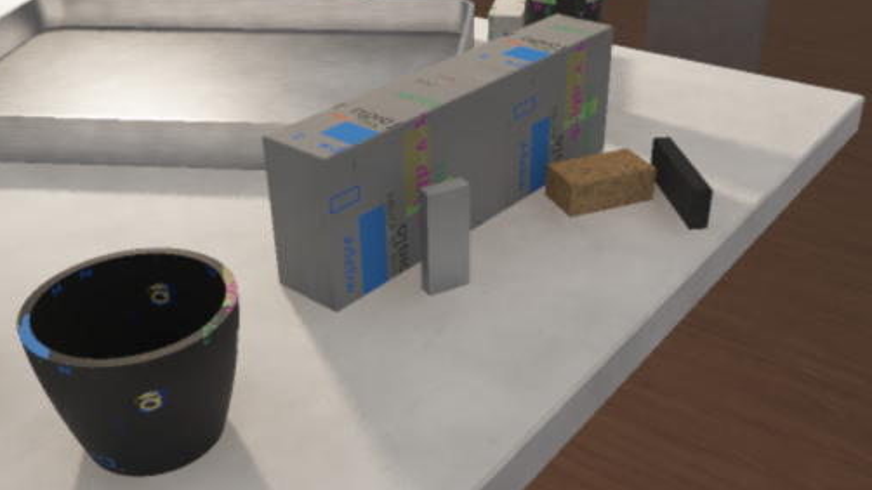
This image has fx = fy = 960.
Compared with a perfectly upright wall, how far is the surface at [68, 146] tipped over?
0 deg
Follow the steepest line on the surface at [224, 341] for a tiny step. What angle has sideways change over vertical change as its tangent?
6 deg
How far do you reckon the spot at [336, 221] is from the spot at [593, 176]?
176 millimetres
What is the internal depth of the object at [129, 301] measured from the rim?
62 millimetres
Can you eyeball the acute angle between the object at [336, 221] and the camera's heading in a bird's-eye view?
41 deg
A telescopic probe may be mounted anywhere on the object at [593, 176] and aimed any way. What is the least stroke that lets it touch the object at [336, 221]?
7 millimetres
